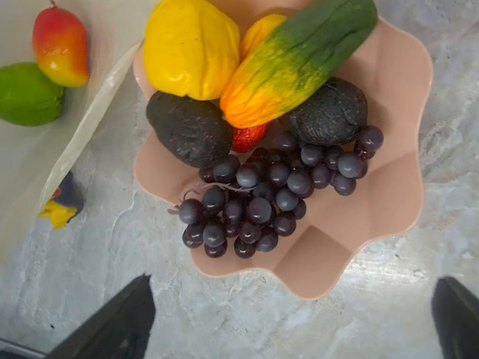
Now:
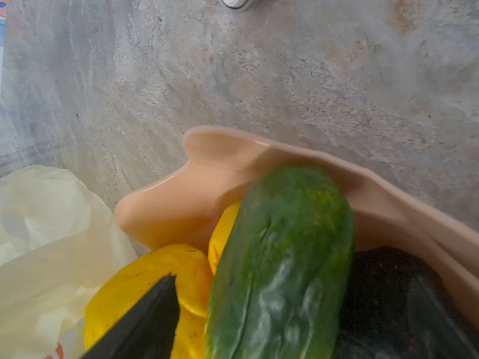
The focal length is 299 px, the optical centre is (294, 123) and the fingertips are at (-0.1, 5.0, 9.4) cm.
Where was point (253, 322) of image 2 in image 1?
[315, 36]
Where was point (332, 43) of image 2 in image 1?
out of view
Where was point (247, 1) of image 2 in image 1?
out of view
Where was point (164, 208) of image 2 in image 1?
out of view
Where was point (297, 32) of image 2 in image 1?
out of view
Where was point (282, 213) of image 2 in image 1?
[357, 1]
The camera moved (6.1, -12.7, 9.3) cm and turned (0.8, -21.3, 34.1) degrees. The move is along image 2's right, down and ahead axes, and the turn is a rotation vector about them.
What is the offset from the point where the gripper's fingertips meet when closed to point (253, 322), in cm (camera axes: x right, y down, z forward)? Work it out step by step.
Same point in image 1: (315, 36)
Lens distortion: small
With the camera's turn undone = (315, 36) rotated by (-0.8, 21.3, -34.1) degrees = (370, 5)
Shift in y = 5 - 322 = -317 px
Pixels from centre = 5 - 123 = -118 px
Depth = (focal length * move down - pixels from centre * move ahead) / shift = (299 * (-12.7) - (-118) * 9.3) / (-317) = (-3797.3 - (-1097.4)) / (-317) = -2699.9 / (-317) = 8.5 cm
Right of the camera ~ -1.2 cm
Down from the camera ~ 5.3 cm
Offset = (right, down, depth) - fingertips = (-1.2, 5.3, 8.5) - (-0.1, 5.0, 9.4) = (-1.1, 0.3, -0.9) cm
If I closed now, would that point be between the fingertips? yes
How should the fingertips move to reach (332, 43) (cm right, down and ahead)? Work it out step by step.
Same point in image 1: out of view, so can't triangulate
Estimated depth ~ 14.3 cm
Right of the camera ~ 1.8 cm
Down from the camera ~ -3.6 cm
Offset = (right, down, depth) - fingertips = (1.8, -3.6, 14.3) - (-0.1, 5.0, 9.4) = (1.9, -8.6, 4.9) cm
If I closed now, would that point be between the fingertips? no
